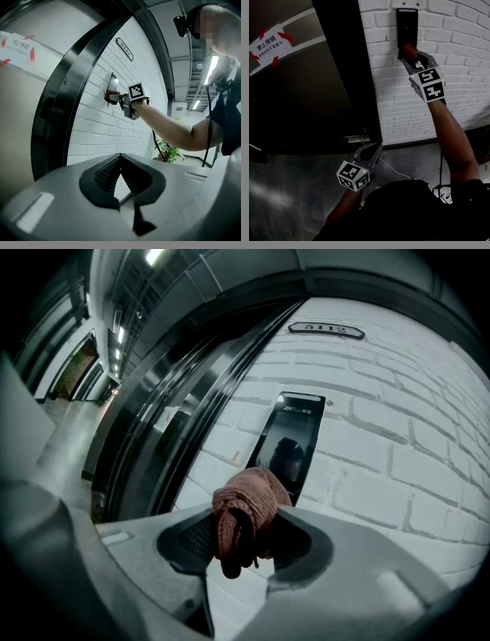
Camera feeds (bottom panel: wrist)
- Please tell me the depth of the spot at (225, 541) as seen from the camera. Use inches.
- 3 in
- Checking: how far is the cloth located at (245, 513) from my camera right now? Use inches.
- 3 in
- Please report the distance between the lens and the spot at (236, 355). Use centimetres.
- 25 cm
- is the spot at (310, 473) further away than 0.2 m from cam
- nope
